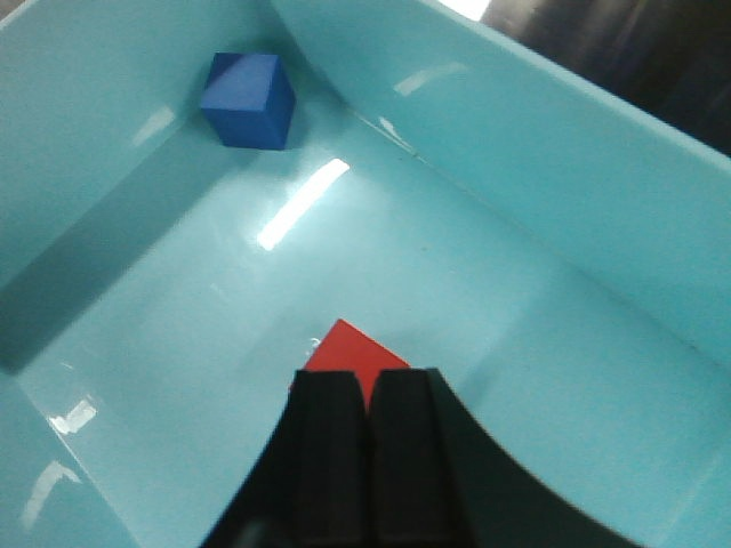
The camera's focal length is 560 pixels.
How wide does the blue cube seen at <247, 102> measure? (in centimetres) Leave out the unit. 5
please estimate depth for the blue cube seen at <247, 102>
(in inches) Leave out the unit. 11
